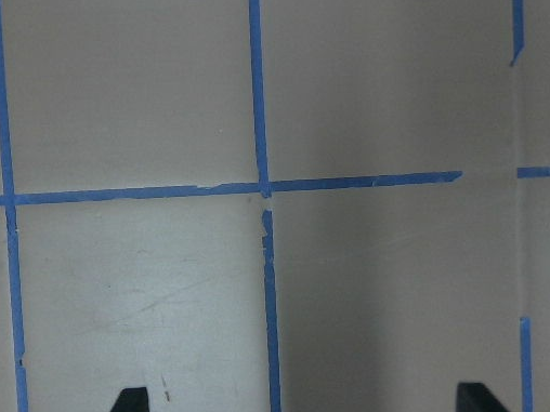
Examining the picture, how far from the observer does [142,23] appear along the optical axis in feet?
1.519

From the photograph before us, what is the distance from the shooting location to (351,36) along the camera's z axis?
0.469m

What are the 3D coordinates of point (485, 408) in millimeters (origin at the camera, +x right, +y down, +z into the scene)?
(54, 52, 129)

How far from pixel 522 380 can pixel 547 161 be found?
21.0 centimetres

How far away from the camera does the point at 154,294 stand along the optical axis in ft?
1.545

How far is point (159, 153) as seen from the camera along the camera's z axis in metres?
0.467

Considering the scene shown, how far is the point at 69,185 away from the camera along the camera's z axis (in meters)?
0.466

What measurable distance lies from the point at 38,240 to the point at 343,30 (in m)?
0.347

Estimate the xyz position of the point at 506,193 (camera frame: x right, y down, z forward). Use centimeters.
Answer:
(21.7, -1.2, 47.7)

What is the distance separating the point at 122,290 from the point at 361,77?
0.986 feet

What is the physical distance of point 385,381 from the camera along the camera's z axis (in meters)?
0.479

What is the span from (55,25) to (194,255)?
25.0cm

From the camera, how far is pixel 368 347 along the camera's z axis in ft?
1.568

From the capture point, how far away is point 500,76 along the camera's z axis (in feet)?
1.554

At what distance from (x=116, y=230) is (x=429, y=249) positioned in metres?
0.296

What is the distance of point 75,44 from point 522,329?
1.639 feet

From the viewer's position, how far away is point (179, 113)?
1.531 feet

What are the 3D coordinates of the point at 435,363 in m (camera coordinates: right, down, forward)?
(0.154, 0.151, 0.480)
